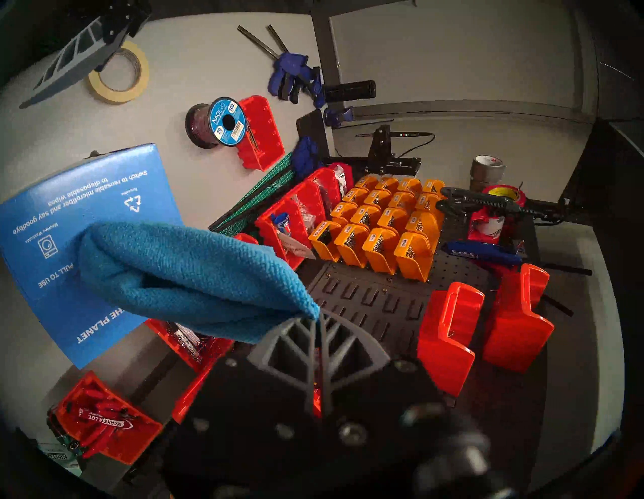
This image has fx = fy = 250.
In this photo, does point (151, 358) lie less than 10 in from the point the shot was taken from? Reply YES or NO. NO
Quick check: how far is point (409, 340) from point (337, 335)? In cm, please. Straight line: 41.6 cm.
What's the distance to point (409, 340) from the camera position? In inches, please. I'd estimate 17.8 in.
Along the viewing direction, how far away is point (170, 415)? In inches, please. It's roughly 15.3 in from the lens.
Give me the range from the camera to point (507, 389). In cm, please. Looks like 33.7 cm.
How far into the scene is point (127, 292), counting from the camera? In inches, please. Roughly 5.9 in.
